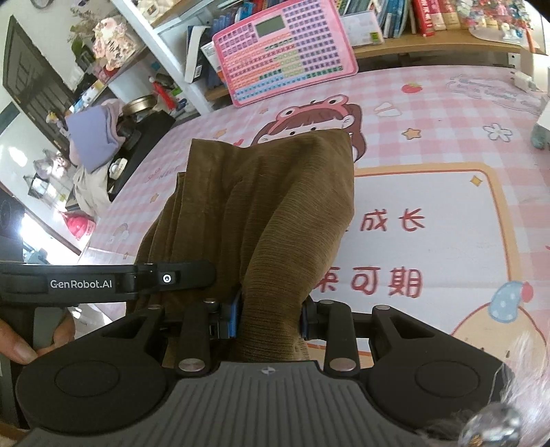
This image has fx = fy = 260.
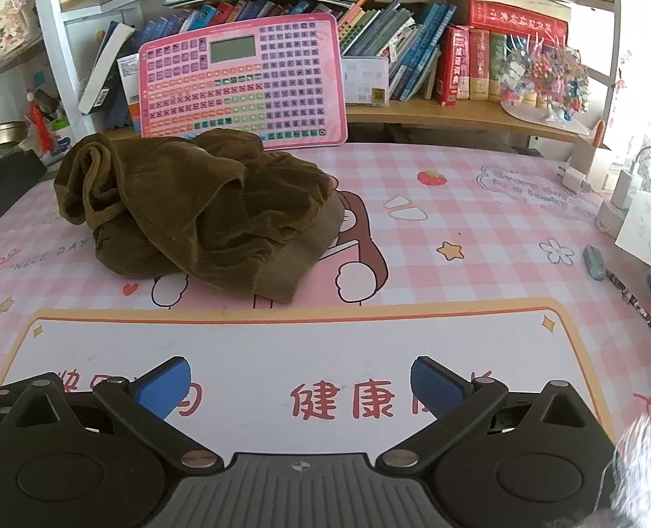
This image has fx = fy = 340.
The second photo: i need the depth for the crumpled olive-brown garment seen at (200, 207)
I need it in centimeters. 25.4
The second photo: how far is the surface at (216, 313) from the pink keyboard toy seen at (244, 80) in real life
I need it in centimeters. 36.2
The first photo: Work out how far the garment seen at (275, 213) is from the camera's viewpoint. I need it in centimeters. 13.3
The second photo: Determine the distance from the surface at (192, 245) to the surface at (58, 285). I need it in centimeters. 18.9
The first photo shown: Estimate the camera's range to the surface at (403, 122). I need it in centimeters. 29.5
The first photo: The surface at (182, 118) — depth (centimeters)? 83.1
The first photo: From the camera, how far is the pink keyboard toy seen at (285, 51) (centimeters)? 46.8
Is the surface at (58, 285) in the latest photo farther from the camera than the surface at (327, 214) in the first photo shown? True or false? true
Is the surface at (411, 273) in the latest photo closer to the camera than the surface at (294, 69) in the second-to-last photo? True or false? true
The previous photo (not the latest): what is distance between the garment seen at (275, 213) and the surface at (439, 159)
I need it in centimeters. 22.7
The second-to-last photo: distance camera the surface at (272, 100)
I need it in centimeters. 52.7
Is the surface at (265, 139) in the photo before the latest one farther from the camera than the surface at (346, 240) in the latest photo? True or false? true
